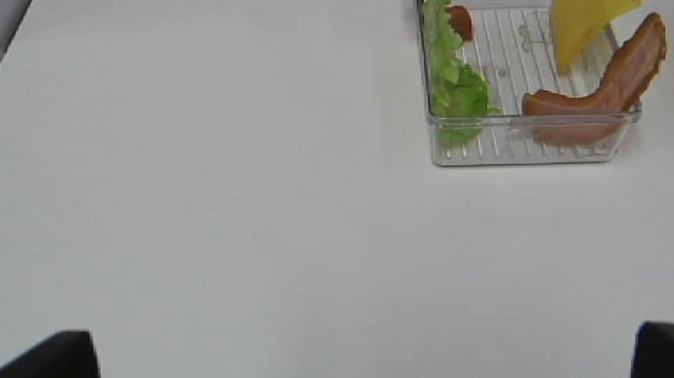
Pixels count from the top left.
how far is the hand from the lettuce at pixel (457, 88) at the finger tips
37.6 centimetres
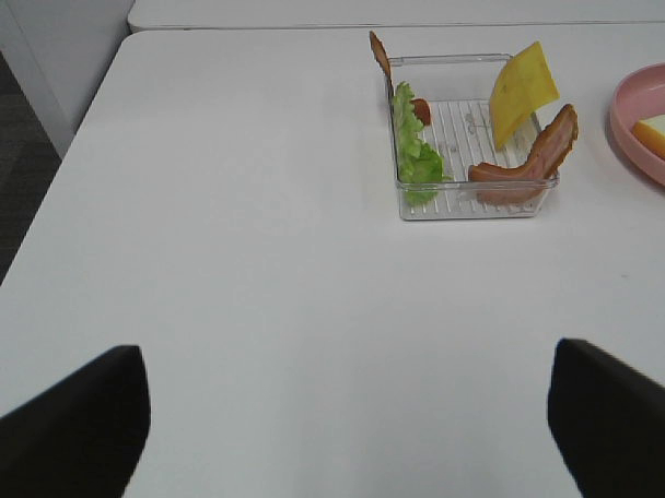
how far is the hand from the lettuce at pixel (419, 161) at the finger tips
37.6 centimetres
